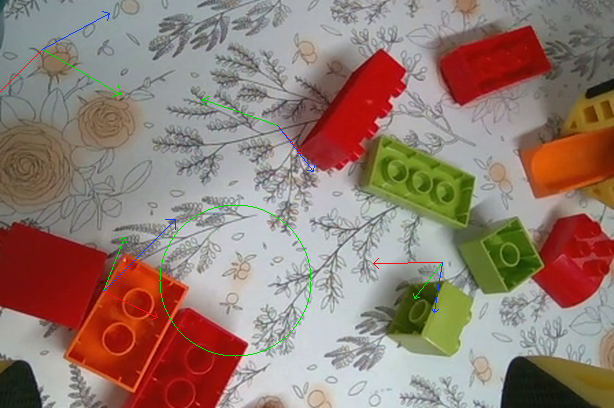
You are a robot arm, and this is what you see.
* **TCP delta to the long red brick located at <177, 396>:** 3.6 centimeters to the left, 10.3 centimeters down and 9.2 centimeters forward
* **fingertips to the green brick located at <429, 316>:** 18.2 centimeters
